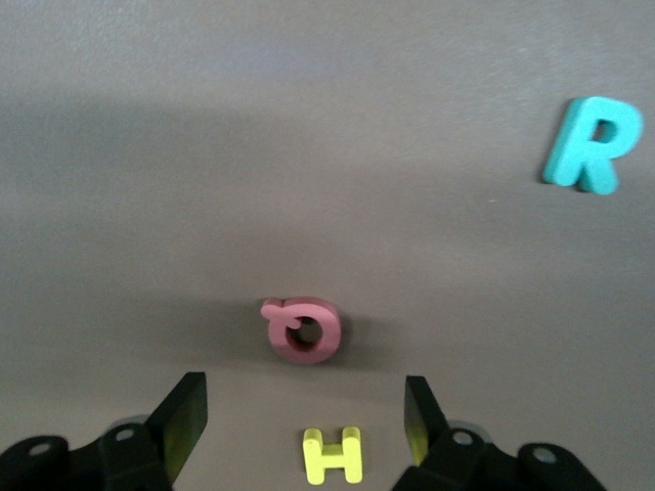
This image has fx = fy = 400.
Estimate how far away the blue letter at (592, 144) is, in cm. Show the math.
Real size ~ 2.4 cm
Opposite edges: (560, 132), (621, 155)
Size in the image = sqrt((621 - 560)**2 + (155 - 132)**2) = 65 px
Depth = focal length * real size / size in the image = 400 * 2.4 / 65 = 14.8 cm
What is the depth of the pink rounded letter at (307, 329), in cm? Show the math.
Real size ~ 3.3 cm
Opposite edges: (268, 332), (340, 328)
Size in the image = sqrt((340 - 268)**2 + (332 - 328)**2) = 72 px
Depth = focal length * real size / size in the image = 400 * 3.3 / 72 = 18.3 cm
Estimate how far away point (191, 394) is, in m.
0.141
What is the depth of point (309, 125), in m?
0.156
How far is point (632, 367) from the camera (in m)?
0.191
